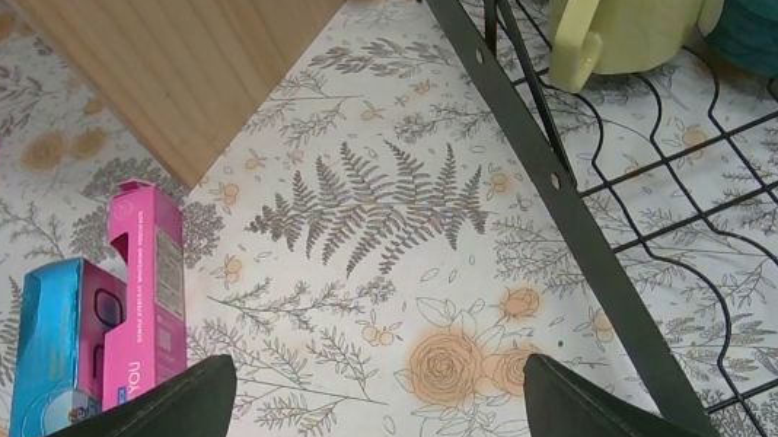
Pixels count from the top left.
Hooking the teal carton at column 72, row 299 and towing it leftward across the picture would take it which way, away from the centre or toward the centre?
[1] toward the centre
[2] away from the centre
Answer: 2
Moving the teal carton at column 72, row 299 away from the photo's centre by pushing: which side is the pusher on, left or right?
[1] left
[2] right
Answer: 2
